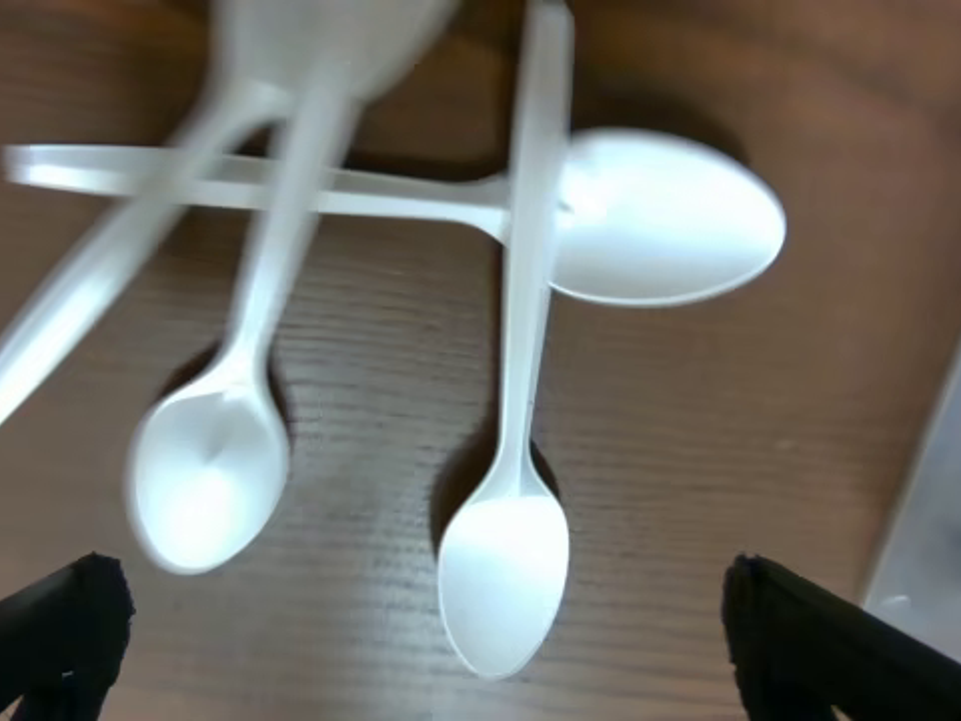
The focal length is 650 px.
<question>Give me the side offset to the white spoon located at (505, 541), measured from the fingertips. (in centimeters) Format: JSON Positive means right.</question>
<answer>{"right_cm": 2.4}</answer>
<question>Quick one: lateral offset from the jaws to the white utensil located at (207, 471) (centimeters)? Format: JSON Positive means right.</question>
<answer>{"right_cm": -4.9}</answer>
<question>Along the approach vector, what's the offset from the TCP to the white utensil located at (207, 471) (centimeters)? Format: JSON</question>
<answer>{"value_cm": 5.6}</answer>
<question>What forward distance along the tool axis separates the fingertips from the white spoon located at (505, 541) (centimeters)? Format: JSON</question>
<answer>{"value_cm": 6.0}</answer>
